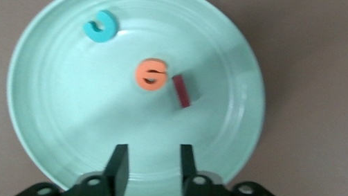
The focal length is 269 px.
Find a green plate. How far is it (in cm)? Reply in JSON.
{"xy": [51, 131], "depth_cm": 22.6}
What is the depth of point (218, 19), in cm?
18.8
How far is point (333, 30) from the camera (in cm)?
21.1
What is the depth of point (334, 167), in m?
0.244
